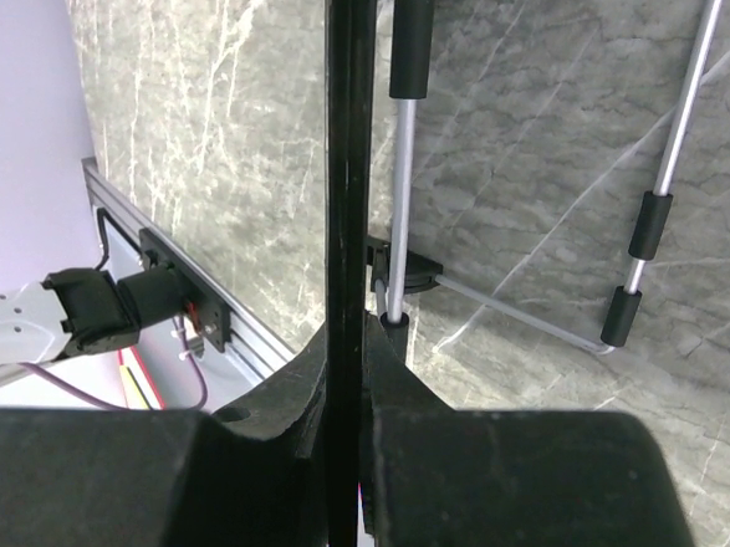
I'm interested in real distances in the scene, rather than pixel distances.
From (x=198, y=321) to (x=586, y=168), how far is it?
47.6 cm

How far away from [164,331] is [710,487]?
65.0 centimetres

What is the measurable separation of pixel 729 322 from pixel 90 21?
0.654 metres

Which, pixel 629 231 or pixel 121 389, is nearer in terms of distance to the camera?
pixel 629 231

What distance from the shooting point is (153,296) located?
543mm

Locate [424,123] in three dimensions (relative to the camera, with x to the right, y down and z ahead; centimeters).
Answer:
(3.2, -8.0, 25.9)

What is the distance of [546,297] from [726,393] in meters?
0.082

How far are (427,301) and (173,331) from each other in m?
0.468

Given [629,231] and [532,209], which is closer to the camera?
[629,231]

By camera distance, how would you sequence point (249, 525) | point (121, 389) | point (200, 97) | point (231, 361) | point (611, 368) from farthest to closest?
point (121, 389) > point (231, 361) > point (200, 97) > point (611, 368) > point (249, 525)

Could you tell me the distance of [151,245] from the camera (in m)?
0.608

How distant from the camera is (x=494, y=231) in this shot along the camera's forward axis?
25.0cm

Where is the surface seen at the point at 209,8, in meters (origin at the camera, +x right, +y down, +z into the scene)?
(-0.119, -0.203, 0.368)

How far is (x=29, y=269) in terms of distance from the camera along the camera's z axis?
747 millimetres

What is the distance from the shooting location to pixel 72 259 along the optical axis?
0.785 meters

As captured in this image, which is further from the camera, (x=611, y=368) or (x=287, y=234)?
(x=287, y=234)

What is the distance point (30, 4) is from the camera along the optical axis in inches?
22.95

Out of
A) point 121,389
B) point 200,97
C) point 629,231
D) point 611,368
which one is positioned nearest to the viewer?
point 629,231

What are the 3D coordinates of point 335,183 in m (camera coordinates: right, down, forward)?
(-0.005, -0.014, 0.076)

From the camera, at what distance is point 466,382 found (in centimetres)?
30.0

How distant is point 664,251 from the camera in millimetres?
194

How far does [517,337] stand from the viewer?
261 millimetres

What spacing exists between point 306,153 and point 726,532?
1.017ft
